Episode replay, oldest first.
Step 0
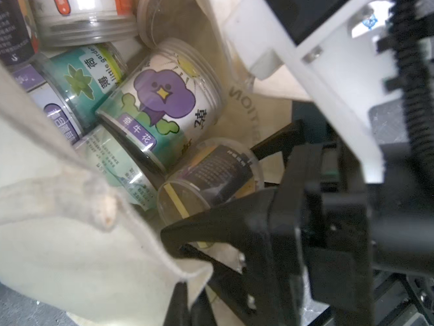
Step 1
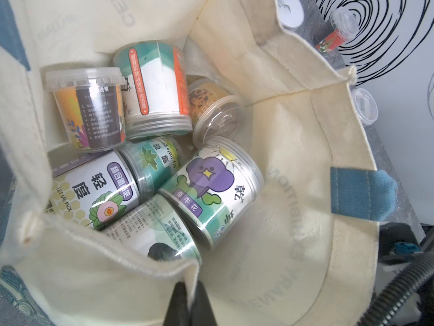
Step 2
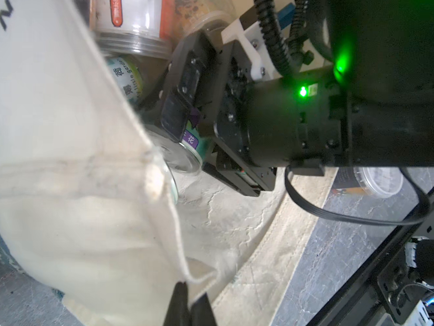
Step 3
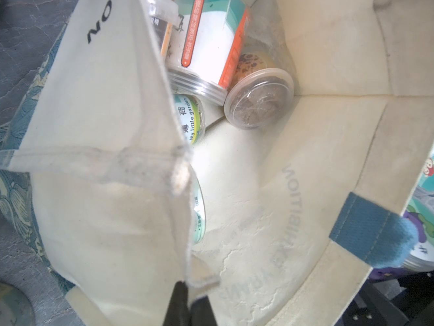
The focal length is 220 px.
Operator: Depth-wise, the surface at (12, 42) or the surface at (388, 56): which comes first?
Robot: surface at (388, 56)
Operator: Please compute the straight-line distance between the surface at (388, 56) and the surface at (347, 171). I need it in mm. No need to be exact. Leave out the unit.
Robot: 81
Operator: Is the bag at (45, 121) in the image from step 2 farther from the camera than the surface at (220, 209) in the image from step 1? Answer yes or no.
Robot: no
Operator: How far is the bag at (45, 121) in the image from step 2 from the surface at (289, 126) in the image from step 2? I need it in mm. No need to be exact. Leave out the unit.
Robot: 120
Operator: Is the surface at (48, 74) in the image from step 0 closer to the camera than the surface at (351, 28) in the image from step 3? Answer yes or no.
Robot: yes
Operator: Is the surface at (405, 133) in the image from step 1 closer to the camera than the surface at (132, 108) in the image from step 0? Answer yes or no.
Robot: no
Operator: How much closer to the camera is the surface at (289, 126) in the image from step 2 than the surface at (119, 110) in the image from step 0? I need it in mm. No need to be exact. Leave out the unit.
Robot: 26
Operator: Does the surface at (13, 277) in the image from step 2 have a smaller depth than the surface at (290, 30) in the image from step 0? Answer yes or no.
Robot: no
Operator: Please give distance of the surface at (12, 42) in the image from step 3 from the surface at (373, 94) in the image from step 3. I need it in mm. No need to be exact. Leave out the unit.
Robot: 351
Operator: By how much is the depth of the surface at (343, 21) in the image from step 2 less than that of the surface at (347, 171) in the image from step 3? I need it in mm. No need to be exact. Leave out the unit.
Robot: 111
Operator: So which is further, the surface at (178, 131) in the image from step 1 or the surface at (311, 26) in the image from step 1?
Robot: surface at (311, 26) in the image from step 1
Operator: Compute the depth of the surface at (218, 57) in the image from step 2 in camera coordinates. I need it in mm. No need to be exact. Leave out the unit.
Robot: 140
